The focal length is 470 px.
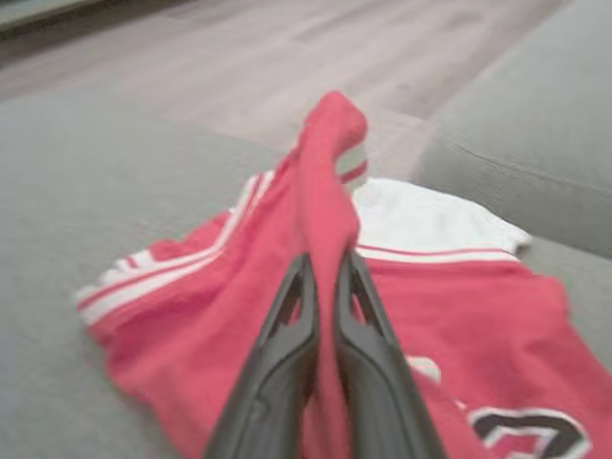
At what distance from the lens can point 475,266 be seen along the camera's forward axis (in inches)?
8.72

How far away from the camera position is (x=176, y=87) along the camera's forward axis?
1430mm

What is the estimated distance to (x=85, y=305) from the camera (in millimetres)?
199

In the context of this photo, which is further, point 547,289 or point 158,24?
point 158,24

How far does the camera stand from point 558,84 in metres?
0.444

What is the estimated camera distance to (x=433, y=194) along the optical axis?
11.01 inches

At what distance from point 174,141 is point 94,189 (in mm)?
83

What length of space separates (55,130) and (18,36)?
2.037m

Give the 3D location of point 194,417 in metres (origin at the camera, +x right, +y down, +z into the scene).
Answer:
(-0.035, 0.059, 0.146)

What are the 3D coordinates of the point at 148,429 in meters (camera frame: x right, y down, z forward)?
(-0.059, 0.075, 0.178)

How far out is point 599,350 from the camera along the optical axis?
195 millimetres

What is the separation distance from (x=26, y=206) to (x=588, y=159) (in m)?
0.418

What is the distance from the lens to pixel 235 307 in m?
0.170

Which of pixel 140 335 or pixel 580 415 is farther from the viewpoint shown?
pixel 140 335

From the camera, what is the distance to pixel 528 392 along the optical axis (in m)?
0.160

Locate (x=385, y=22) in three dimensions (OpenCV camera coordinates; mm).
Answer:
(299, -778, 1743)

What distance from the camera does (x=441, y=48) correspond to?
1496 millimetres

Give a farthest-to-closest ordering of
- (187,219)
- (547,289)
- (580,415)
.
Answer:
(187,219) > (547,289) > (580,415)

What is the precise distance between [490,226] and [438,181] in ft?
0.599

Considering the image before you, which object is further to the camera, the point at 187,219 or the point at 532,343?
the point at 187,219

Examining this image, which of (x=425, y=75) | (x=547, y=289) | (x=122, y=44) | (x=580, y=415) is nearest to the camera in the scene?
(x=580, y=415)

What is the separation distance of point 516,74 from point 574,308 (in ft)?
1.139

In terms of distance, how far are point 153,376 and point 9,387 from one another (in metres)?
0.079
